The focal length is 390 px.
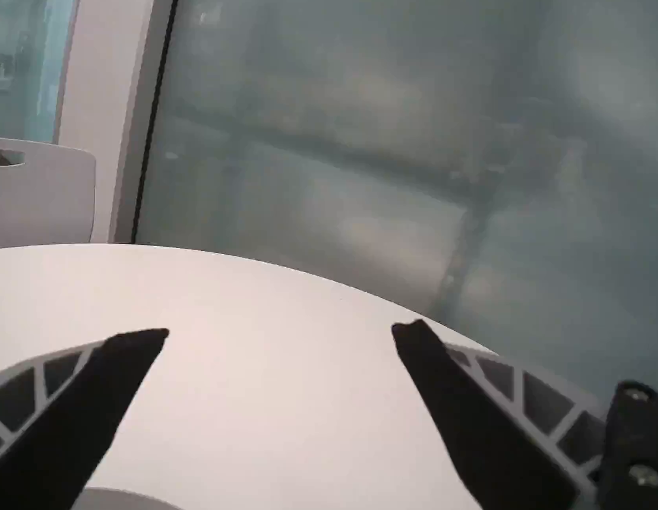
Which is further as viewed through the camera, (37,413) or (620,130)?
(620,130)

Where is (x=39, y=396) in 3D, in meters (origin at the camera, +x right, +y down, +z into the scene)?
(-0.055, 0.028, 0.064)

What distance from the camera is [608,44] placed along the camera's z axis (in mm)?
540

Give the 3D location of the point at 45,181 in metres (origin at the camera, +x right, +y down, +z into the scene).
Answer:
(-0.680, -0.174, 0.811)

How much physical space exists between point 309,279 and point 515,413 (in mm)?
580

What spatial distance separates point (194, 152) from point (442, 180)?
657mm

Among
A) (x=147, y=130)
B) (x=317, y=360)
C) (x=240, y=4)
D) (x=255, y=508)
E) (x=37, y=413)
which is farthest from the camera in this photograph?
(x=147, y=130)

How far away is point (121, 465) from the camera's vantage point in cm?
23.2

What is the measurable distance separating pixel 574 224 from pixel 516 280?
5.10 inches

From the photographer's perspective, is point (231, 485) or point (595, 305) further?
point (595, 305)

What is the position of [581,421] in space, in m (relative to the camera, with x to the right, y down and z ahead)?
(0.049, 0.032, 0.071)

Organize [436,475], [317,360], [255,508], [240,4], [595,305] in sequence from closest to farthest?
[255,508] < [436,475] < [317,360] < [595,305] < [240,4]

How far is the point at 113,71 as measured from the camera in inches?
40.29

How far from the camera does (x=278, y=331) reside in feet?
1.513

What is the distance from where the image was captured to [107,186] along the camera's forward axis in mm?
1091

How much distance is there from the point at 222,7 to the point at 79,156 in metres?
0.530

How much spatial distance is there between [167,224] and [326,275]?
539 millimetres

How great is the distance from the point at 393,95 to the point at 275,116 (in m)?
0.281

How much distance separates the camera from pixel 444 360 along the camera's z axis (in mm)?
94

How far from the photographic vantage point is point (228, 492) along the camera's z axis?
0.244 m

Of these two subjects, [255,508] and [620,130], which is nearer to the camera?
[255,508]

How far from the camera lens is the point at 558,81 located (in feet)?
1.937

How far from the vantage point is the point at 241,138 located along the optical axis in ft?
3.009
